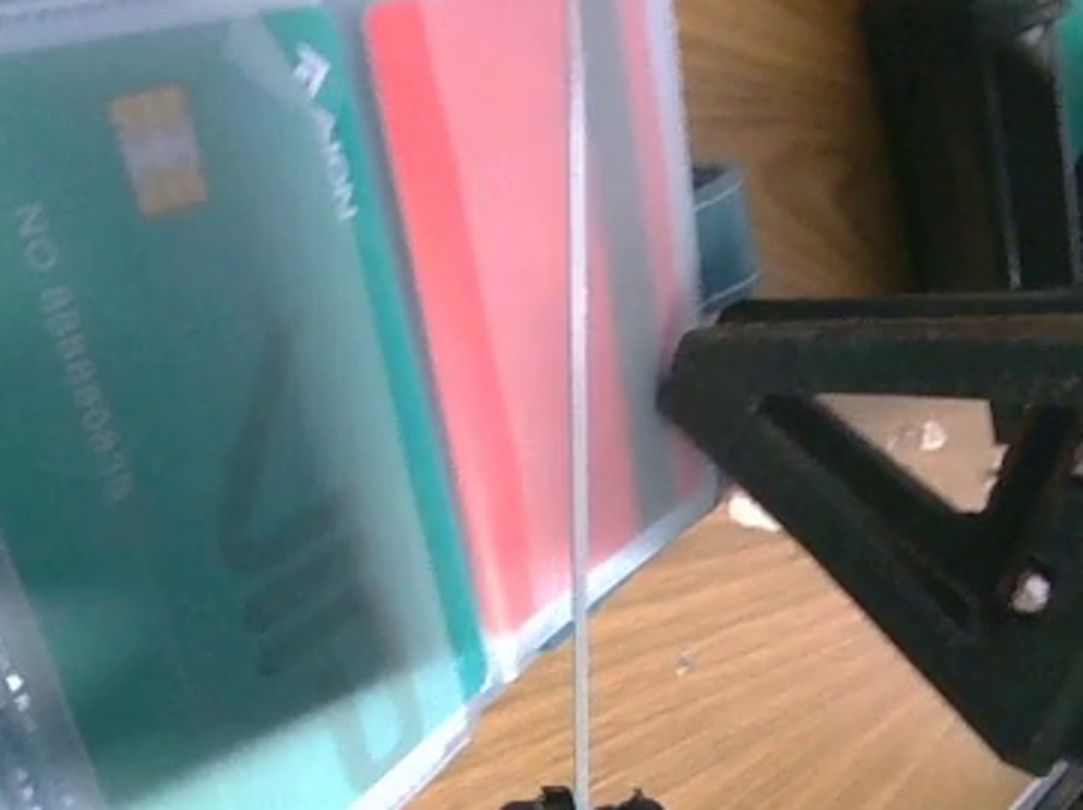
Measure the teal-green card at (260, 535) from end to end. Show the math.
True span ≈ 8.5 cm
Edges: (79, 43), (359, 803)
Apparent span = √((359 - 79)² + (803 - 43)²) = 810 px
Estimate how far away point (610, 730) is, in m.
0.203
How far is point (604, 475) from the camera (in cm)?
17.4
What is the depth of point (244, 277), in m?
0.119
